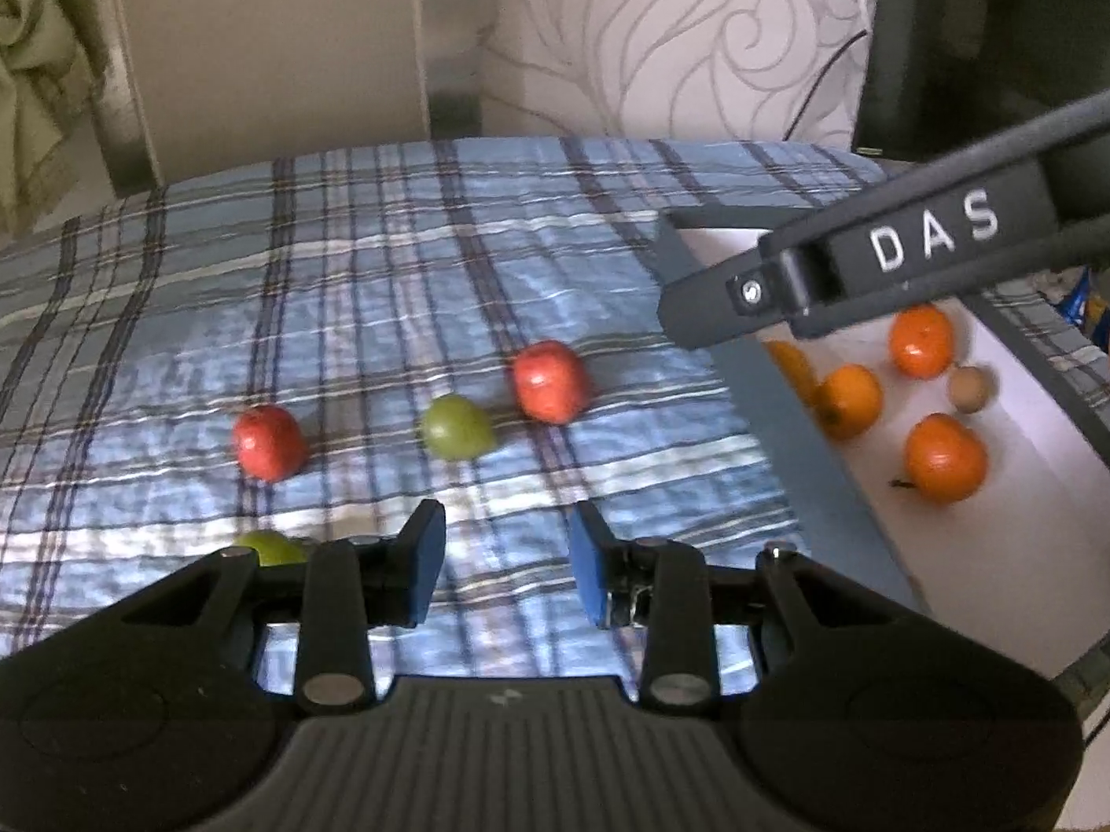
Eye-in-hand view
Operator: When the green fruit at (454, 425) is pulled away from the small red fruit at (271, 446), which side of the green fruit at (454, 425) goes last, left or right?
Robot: left
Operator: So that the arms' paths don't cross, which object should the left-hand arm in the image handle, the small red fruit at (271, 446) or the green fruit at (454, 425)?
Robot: the small red fruit
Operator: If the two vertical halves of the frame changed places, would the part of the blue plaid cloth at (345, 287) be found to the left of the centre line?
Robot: no
